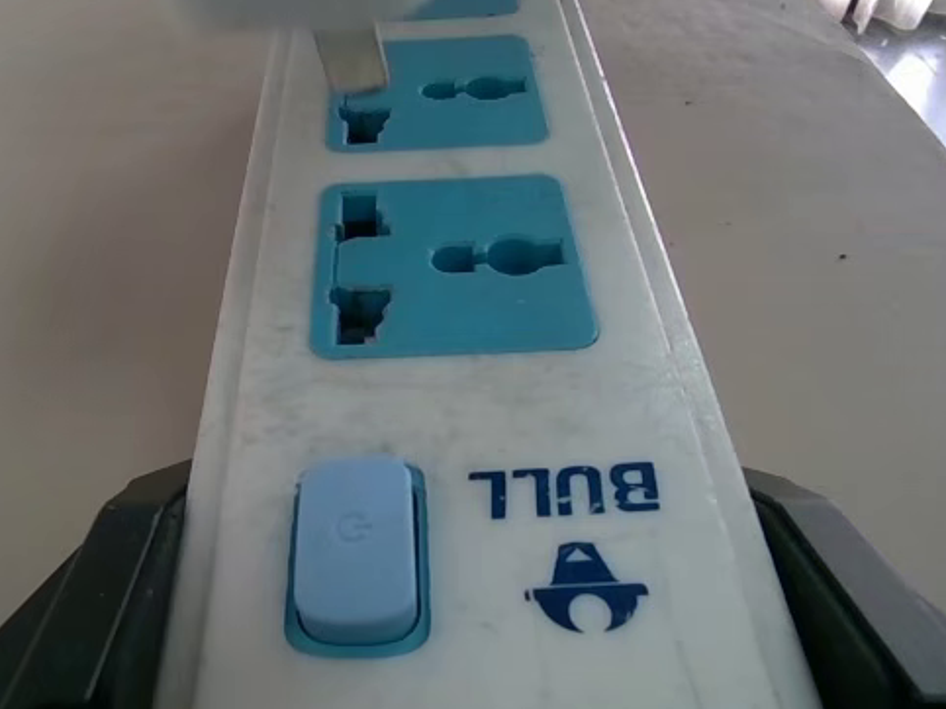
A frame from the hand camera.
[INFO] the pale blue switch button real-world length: 1.8 cm
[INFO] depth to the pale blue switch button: 6.9 cm
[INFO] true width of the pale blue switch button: 1.1 cm
